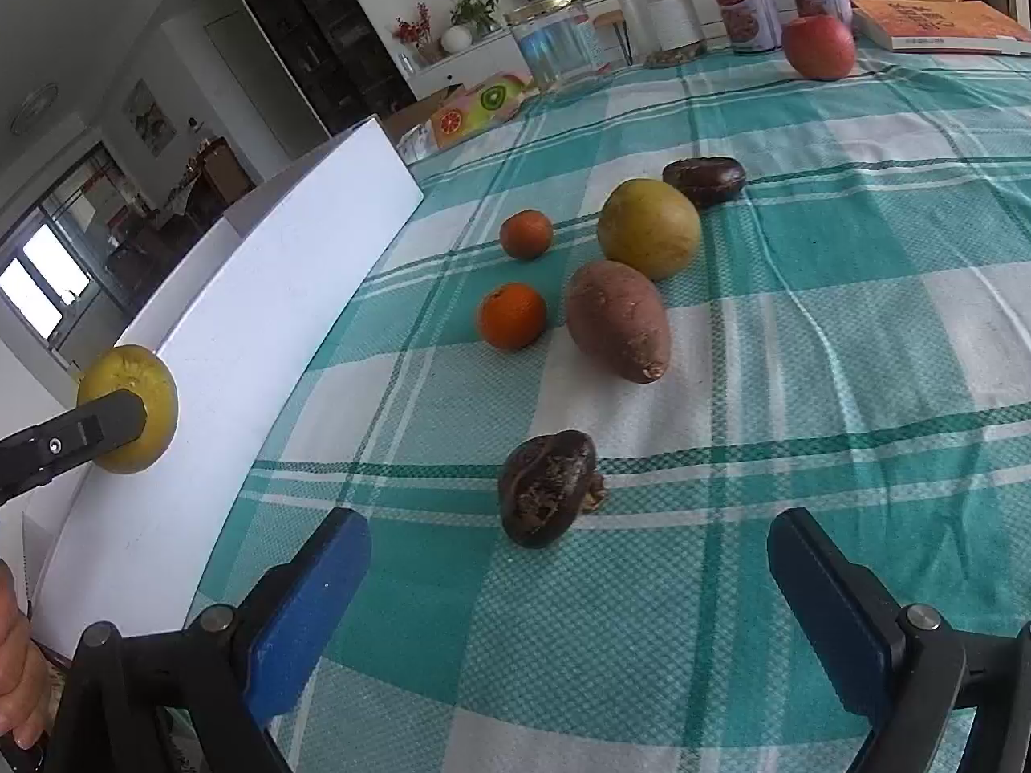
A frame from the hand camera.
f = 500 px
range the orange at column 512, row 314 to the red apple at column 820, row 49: 13 inches.
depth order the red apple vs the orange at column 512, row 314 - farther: The red apple.
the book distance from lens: 13 inches.
